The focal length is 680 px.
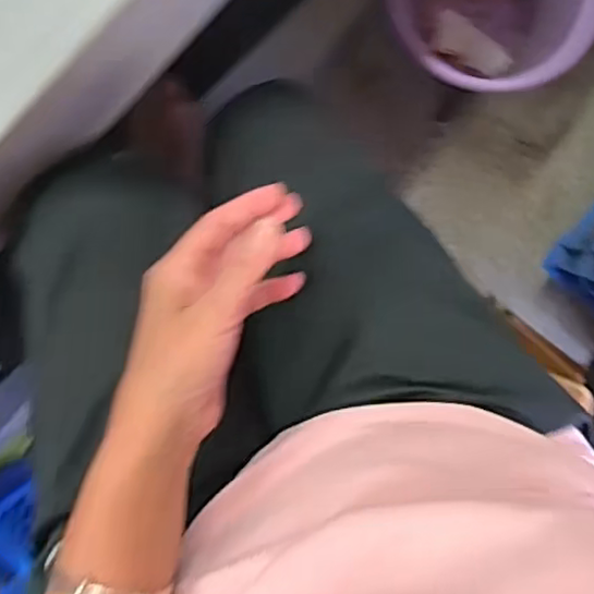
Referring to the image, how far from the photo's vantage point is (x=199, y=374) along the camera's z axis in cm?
39.7

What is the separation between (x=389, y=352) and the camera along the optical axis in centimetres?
50.8

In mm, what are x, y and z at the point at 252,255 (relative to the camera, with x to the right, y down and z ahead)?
(-22, -28, 408)

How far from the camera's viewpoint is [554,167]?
1.101m

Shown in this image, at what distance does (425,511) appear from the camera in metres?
0.379

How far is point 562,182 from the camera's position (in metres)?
1.123

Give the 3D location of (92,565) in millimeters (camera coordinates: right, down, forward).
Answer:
(-91, 119, 388)

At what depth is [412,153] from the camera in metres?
1.101

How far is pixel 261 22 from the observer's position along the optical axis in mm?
911

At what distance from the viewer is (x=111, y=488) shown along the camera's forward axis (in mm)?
391

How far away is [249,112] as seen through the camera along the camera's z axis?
0.608m
